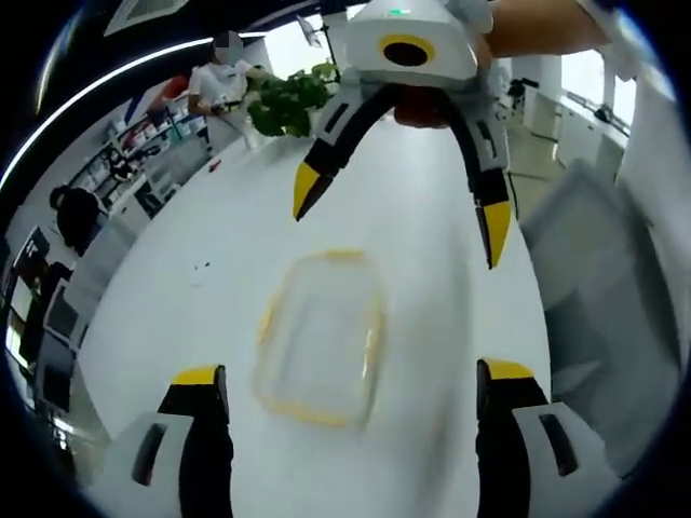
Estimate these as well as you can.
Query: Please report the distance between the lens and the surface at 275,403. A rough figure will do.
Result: 224 millimeters
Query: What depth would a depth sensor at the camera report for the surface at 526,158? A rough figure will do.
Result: 1933 millimeters
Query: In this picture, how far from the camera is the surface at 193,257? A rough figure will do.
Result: 435 millimeters
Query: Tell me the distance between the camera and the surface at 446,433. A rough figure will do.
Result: 172 millimeters
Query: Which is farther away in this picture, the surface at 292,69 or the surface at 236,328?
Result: the surface at 292,69
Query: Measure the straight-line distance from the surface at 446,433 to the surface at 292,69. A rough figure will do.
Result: 5440 millimeters
